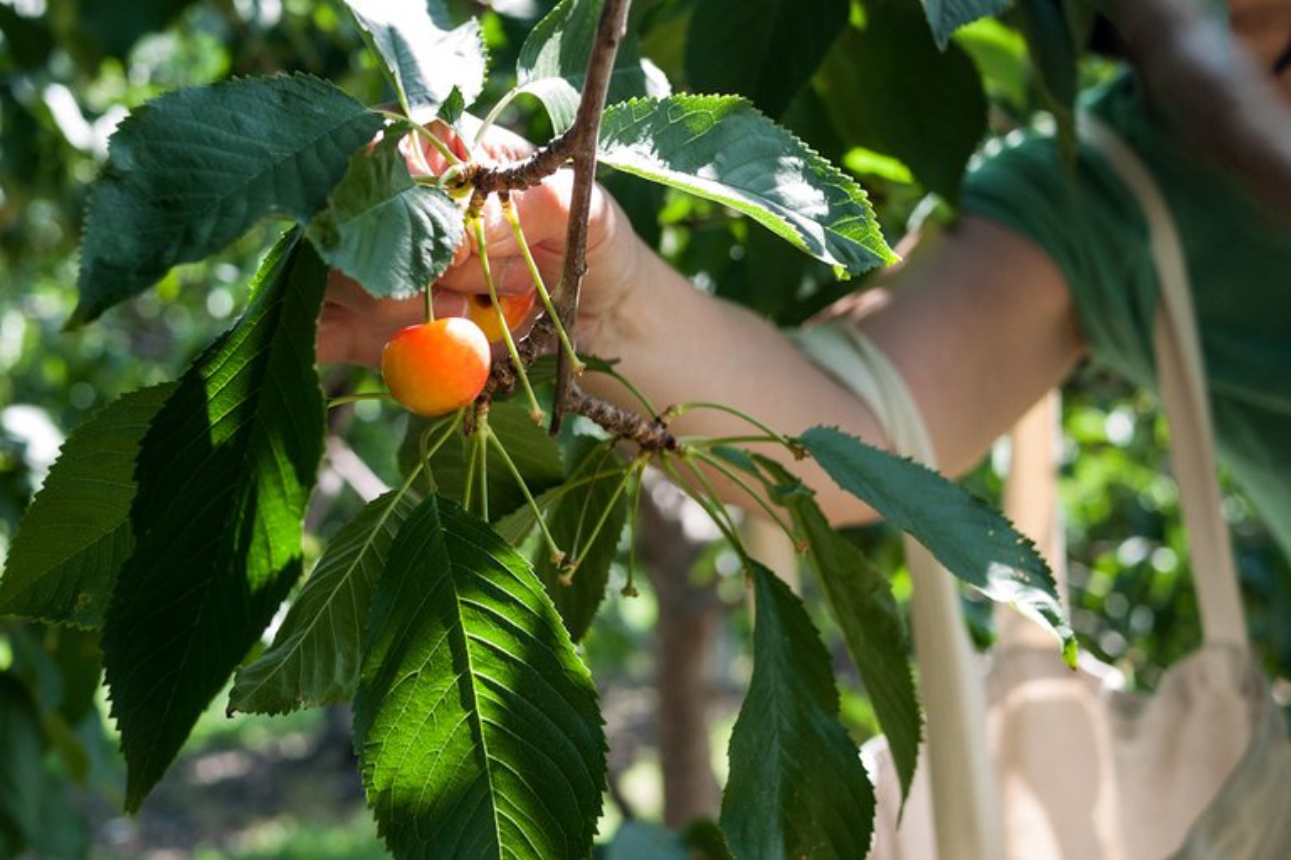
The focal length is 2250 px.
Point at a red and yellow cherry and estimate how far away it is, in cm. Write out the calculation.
Position in the image: (436, 365)
Edges: (385, 383), (488, 346)
Apparent size = √((488 − 385)² + (383 − 346)²) = 109 px
True size ≈ 2.4 cm
Depth = focal length × true size ÷ apparent size = 2250 × 2.4 ÷ 109 = 49.5 cm
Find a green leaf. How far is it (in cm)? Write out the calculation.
Position in the image: (219, 514)
Edges: (128, 807), (305, 242)
Apparent size = √((305 − 128)² + (807 − 242)²) = 592 px
True size ≈ 12.7 cm
Depth = focal length × true size ÷ apparent size = 2250 × 12.7 ÷ 592 = 48.3 cm
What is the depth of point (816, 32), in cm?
69.8
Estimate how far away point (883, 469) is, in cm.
57.0
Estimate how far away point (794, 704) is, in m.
0.569
